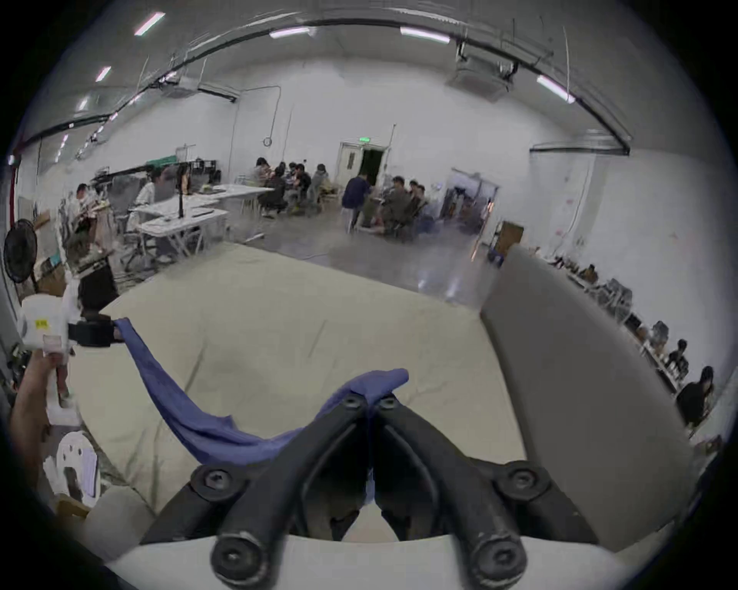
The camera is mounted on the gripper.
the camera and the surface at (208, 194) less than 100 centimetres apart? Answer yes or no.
no
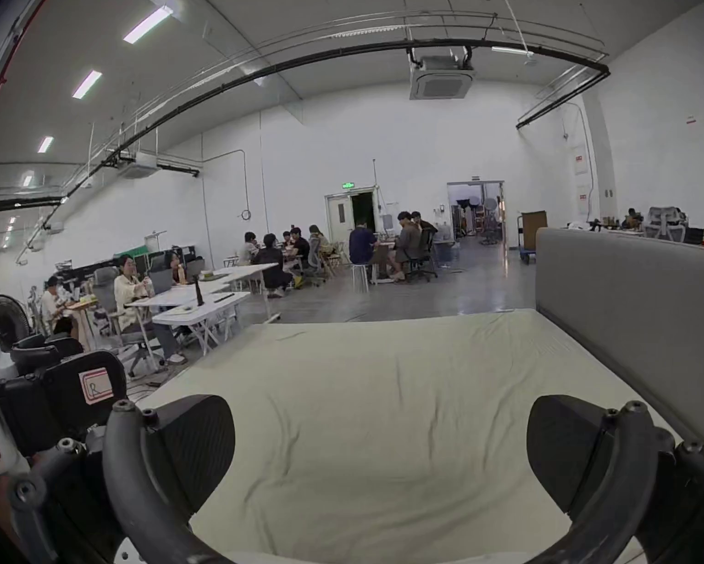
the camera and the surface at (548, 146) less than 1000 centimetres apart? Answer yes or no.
yes
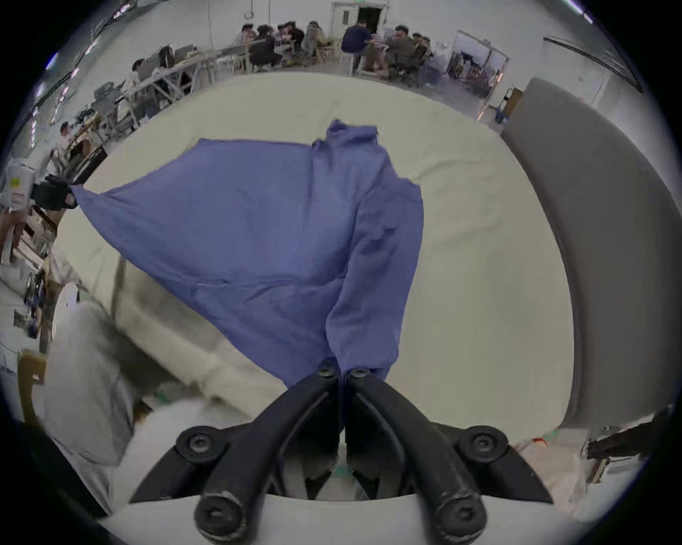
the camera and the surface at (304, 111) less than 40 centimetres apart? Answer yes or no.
no
